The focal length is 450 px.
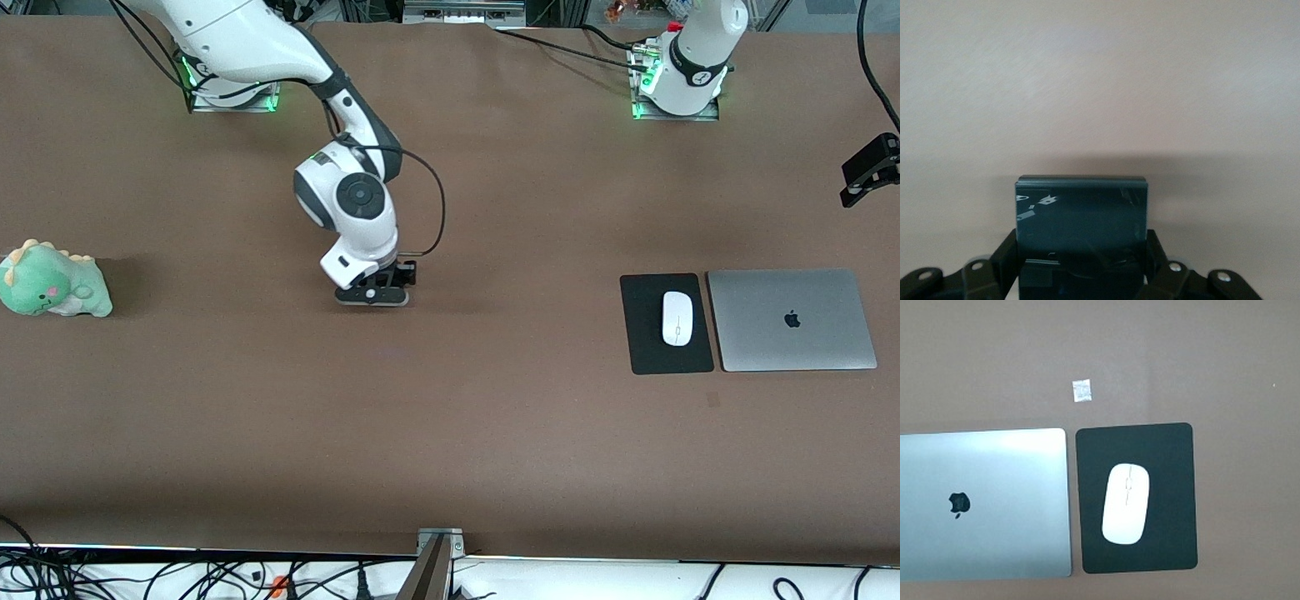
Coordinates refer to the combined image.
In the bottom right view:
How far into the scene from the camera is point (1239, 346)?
2.081ft

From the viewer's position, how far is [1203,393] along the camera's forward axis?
63.3 centimetres

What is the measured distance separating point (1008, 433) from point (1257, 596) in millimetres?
422

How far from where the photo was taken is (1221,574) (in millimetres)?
631

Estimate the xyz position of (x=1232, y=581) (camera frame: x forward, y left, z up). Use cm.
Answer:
(63.2, -18.7, -18.9)

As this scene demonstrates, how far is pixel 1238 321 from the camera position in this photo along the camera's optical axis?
0.634m

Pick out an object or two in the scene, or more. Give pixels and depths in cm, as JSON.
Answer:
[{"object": "small white scrap", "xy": [1083, 390], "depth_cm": 62.8}]

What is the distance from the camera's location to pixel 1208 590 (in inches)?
24.83

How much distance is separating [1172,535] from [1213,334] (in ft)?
0.931

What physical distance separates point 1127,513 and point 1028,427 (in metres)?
0.184

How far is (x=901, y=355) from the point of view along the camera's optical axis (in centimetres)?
62.2

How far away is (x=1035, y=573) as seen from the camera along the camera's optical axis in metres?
0.618

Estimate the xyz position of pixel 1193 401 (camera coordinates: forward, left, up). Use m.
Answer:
(0.632, -0.129, 0.067)

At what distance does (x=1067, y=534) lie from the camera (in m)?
0.618

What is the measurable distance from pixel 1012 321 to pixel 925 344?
128 millimetres
